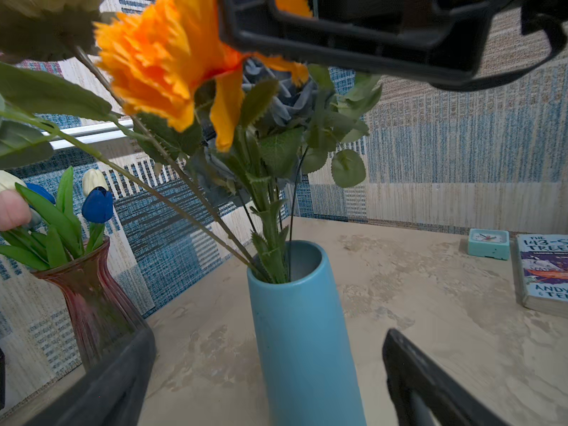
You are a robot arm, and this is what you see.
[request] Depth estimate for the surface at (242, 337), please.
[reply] Around 16.8 in.
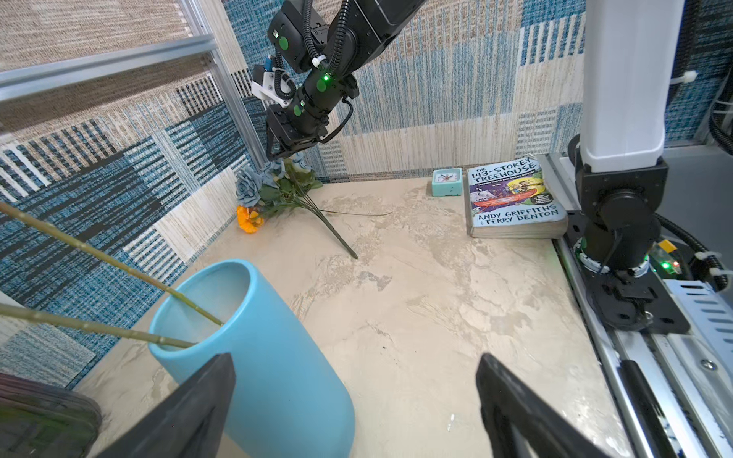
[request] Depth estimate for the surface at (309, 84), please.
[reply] Around 14.9 in.
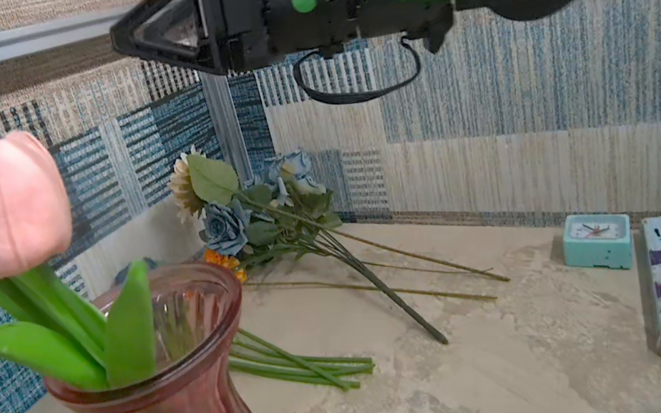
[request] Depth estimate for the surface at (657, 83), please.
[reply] Around 23.4 in.
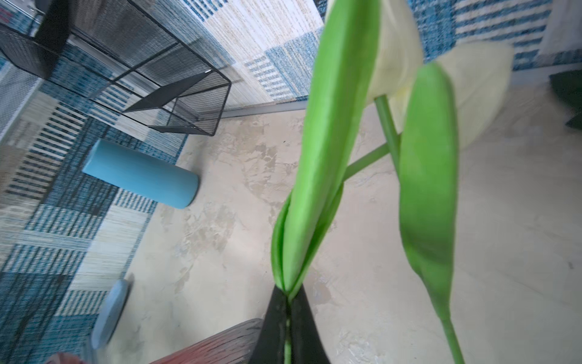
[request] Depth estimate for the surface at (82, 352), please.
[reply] Around 24.9 in.
